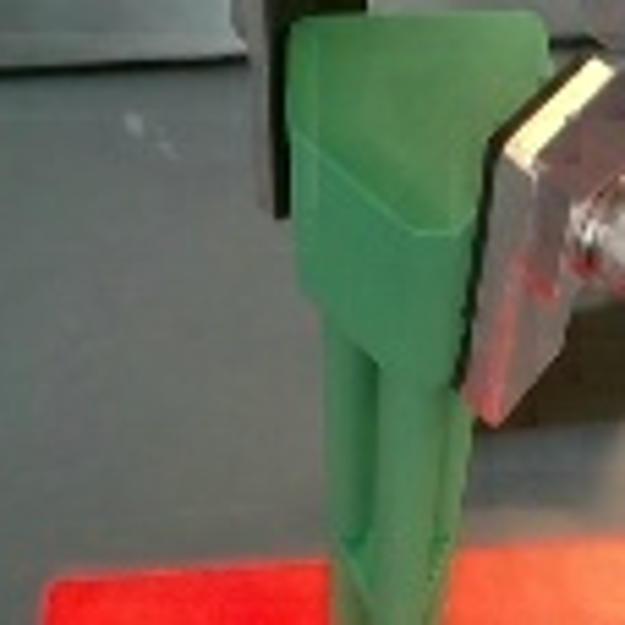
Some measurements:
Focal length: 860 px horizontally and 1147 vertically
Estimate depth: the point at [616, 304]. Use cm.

Around 35 cm.

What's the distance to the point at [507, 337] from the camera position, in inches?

The depth is 5 in.

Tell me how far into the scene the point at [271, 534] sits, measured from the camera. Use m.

0.37 m or so.

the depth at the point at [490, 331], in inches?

It's 5 in away.

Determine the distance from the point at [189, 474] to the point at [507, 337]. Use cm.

The distance is about 28 cm.

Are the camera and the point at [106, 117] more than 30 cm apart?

Yep.

